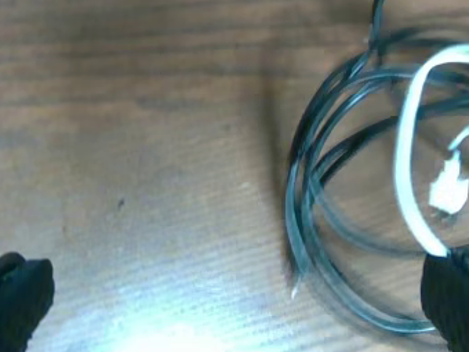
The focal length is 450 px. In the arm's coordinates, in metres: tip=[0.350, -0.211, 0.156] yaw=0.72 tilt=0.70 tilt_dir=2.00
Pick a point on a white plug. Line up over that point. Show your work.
White plug: pixel (446, 189)
Going straight down, the gripper lands at: (168, 240)
Gap right in the image: about 0.179 m
Gap up in the image: about 0.032 m
Image right, in the arm's axes = (cos(yaw), sin(yaw)) = (cos(0.72), sin(0.72)) = (0.752, 0.659)
Image up, in the arm's axes = (-sin(yaw), cos(yaw)) = (-0.659, 0.752)
Move = gap right * image right + gap up * image up = 0.179 * (0.752, 0.659) + 0.032 * (-0.659, 0.752) = (0.114, 0.142) m
Goal = tip + move = (0.350, -0.211) + (0.114, 0.142) = (0.464, -0.069) m
Length of the move = sqrt(0.114^2 + 0.142^2) = 0.182 m
Lined up before moving (within 0.02 m)? 0.182 >= 0.02, so no
